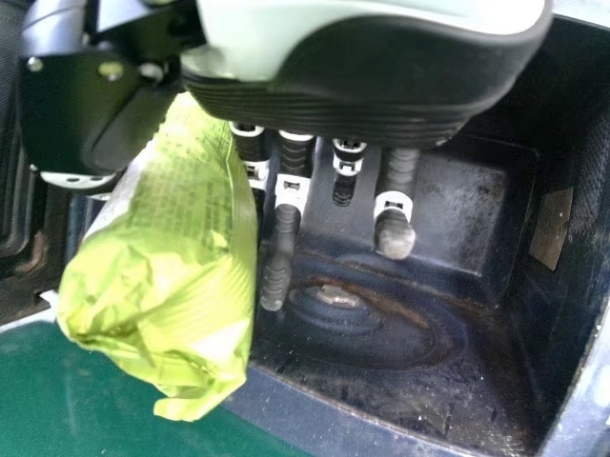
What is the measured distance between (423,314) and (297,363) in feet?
0.526

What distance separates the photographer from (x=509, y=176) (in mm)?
360

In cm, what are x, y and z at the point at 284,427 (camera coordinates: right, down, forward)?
(-1.7, 11.0, 15.1)

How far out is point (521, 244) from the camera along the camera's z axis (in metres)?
0.326

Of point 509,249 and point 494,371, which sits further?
point 509,249

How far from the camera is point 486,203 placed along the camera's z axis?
1.229 feet

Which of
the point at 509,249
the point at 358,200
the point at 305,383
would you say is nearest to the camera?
the point at 305,383

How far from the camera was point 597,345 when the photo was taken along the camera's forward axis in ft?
0.320

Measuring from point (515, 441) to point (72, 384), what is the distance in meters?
0.232

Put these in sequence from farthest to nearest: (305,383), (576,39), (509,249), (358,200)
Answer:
(358,200), (509,249), (305,383), (576,39)

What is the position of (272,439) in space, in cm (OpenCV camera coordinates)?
(-2.4, 12.1, 15.4)

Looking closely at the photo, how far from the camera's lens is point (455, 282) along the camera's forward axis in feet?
1.236

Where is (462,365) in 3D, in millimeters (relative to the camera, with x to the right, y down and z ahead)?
(92, 103, 198)

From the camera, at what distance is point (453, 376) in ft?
0.596

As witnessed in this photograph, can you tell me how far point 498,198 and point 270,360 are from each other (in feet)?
1.039

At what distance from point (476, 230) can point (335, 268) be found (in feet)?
0.556

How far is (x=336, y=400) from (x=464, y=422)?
0.204 ft

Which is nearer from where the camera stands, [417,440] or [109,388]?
[417,440]

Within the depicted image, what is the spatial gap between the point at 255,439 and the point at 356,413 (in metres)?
0.059

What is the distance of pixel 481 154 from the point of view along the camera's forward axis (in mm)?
370

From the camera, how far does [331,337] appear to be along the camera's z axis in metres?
0.220

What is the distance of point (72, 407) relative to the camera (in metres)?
0.136
